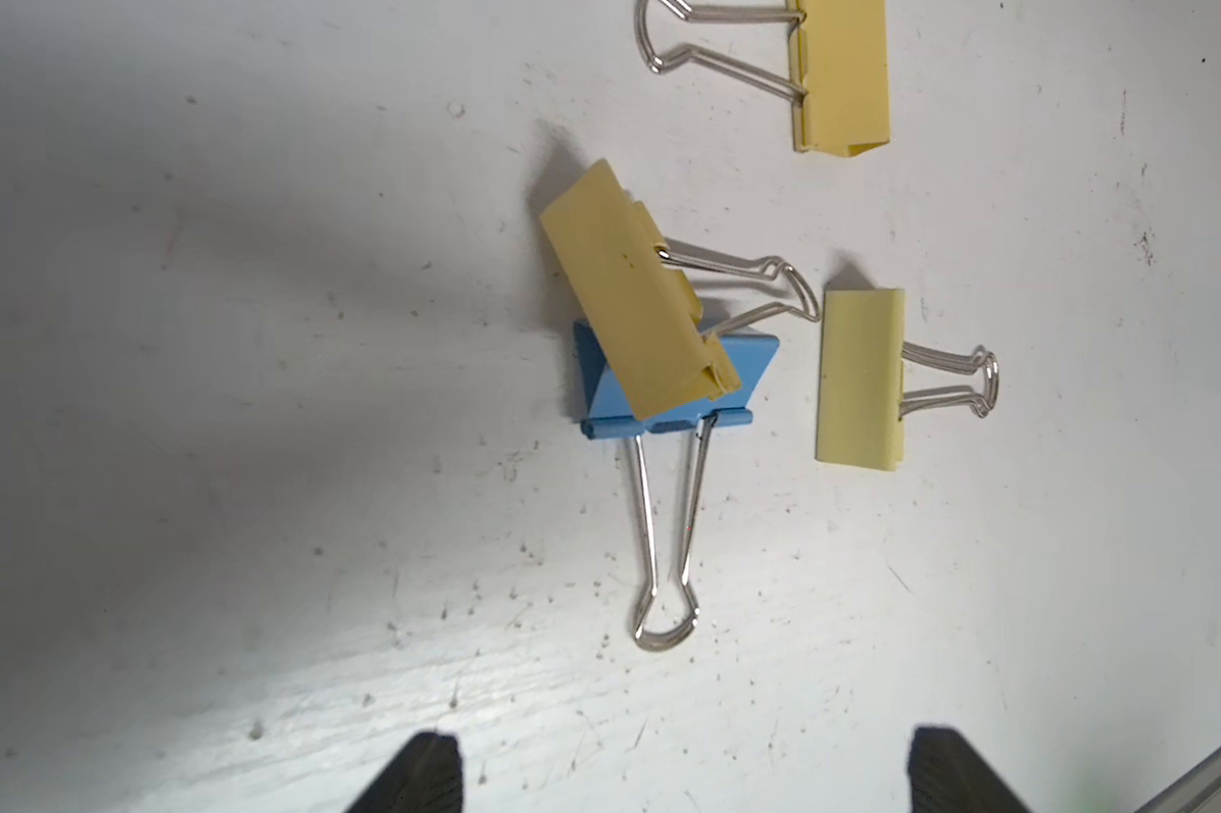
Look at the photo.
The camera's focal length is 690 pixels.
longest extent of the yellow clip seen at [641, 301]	5 centimetres
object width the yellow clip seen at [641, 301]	2 centimetres
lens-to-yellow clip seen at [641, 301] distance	14 centimetres
